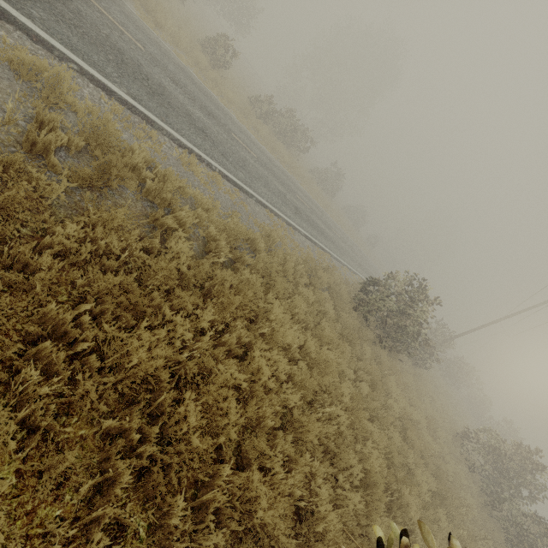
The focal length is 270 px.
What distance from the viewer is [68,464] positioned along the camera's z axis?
2090 millimetres

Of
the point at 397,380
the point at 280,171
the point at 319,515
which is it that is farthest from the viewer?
the point at 280,171

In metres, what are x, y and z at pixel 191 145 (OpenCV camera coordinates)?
(-2.31, -3.58, 7.67)

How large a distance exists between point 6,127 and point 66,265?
1939 millimetres

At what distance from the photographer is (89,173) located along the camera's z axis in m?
3.79

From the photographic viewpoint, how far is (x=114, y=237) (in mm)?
3695

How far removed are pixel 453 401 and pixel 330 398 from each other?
26.0 meters

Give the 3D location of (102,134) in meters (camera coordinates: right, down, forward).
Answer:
(-2.78, -2.25, 4.43)

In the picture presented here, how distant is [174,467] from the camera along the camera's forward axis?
9.64 ft

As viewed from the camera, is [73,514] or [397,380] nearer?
[73,514]

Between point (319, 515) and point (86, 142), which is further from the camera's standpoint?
point (86, 142)

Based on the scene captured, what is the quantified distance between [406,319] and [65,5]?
48.9 ft

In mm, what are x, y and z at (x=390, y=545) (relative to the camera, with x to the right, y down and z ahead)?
(898, 2098, 2121)

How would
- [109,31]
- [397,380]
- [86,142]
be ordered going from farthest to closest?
[397,380] → [109,31] → [86,142]

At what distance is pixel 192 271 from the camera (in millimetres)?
4824

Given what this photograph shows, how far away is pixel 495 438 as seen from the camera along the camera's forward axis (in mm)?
14633

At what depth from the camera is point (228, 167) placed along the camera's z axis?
919cm

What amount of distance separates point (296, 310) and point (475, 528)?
1140 cm

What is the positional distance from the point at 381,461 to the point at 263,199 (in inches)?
347

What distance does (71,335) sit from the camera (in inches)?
109

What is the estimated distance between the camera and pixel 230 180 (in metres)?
8.95

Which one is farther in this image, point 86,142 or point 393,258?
point 393,258

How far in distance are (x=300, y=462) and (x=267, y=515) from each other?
119cm
